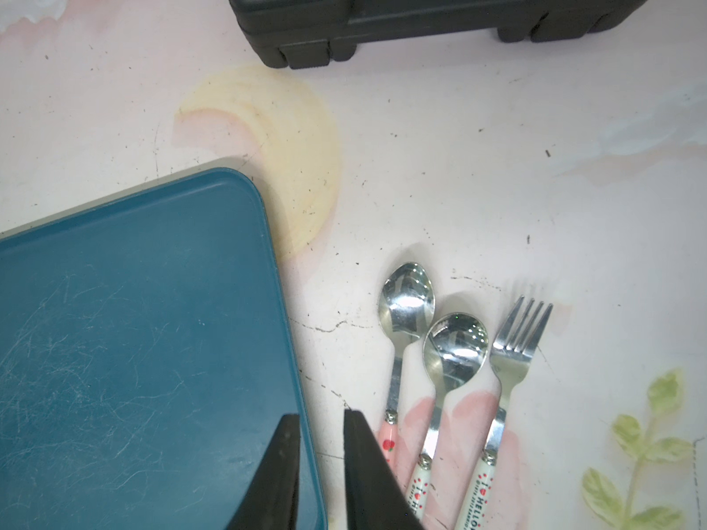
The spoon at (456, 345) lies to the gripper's right.
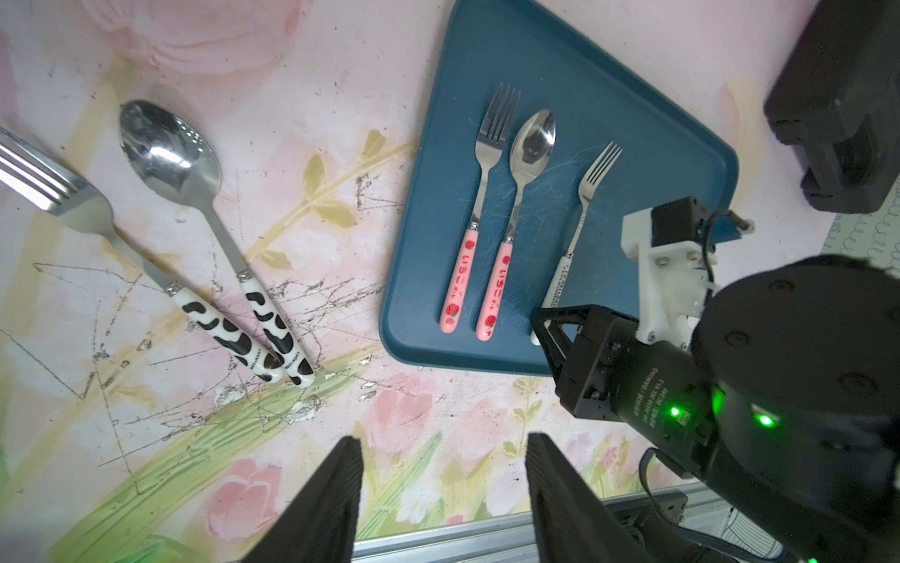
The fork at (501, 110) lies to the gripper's right.
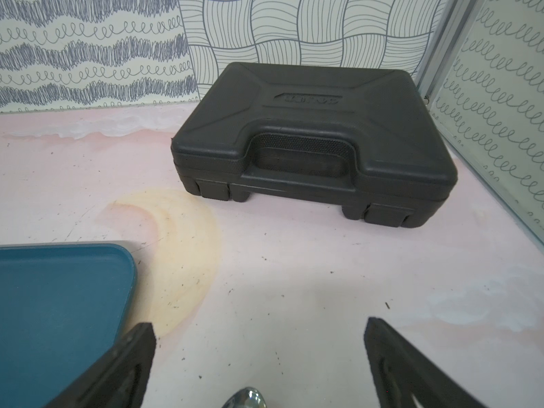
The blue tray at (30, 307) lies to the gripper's left.
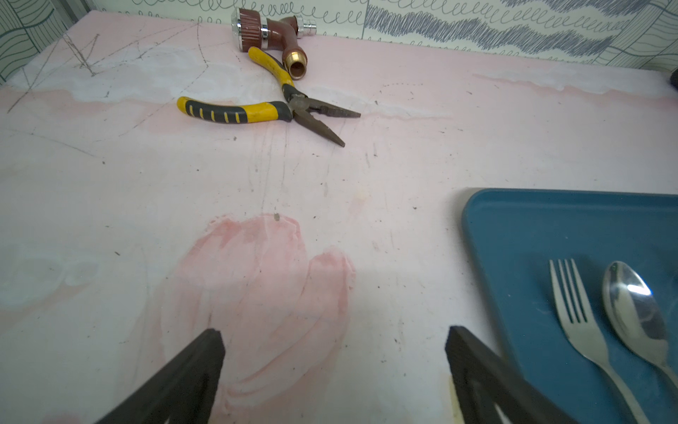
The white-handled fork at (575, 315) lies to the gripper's right.
